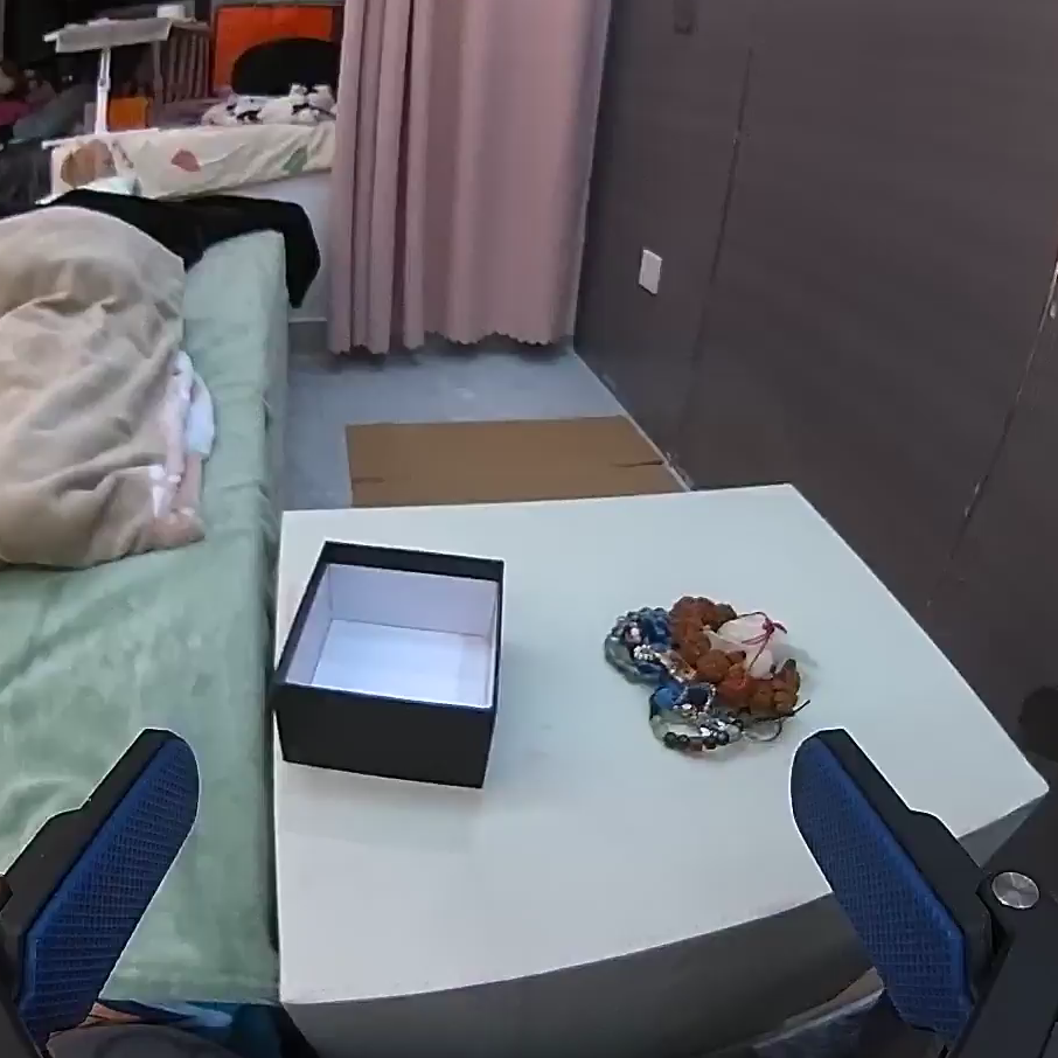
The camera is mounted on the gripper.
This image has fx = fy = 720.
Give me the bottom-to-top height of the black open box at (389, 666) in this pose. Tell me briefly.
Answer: I'd say 6.0 centimeters.
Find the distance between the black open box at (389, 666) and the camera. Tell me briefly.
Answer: Roughly 41.0 centimeters from the viewpoint.
